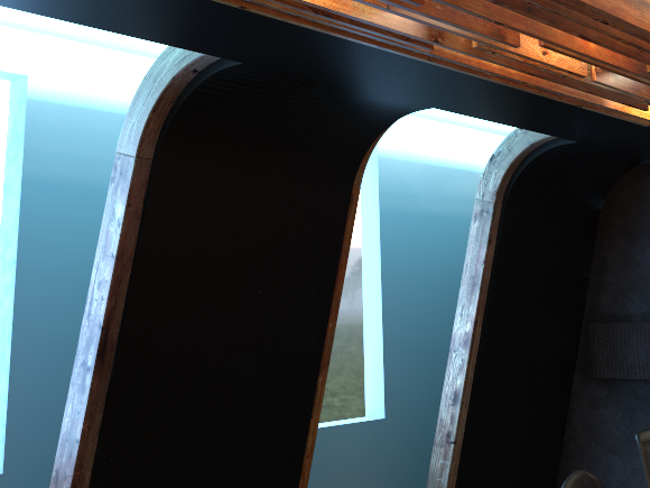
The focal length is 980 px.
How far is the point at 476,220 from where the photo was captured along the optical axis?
7.52m

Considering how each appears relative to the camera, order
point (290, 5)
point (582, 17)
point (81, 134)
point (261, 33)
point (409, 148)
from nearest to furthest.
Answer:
point (290, 5), point (582, 17), point (261, 33), point (81, 134), point (409, 148)

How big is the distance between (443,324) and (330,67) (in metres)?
4.48

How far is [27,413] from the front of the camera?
584cm

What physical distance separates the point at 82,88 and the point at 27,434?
2043 millimetres

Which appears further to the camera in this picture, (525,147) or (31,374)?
(525,147)

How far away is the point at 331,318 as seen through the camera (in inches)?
249

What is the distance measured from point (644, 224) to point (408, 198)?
2.00 m

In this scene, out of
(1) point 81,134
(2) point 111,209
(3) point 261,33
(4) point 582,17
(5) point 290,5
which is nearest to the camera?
(5) point 290,5

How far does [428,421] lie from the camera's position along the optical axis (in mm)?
8595

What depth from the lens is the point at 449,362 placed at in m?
7.66

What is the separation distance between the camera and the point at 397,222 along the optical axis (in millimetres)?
8445

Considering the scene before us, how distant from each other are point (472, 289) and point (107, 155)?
9.61ft

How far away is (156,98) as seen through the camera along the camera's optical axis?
16.1 ft

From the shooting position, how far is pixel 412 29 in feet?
12.3

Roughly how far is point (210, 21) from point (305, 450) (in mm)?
3242

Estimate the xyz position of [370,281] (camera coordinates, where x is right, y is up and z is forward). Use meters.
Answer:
(0.38, -0.29, 8.31)

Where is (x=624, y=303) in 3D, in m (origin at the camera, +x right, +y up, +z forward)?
(2.53, -0.49, 8.47)

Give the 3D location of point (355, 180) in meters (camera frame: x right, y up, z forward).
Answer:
(0.19, 0.40, 6.23)

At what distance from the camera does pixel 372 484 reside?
801cm

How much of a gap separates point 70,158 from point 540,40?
326cm

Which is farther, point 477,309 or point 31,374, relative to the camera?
point 477,309

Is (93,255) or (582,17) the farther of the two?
(93,255)
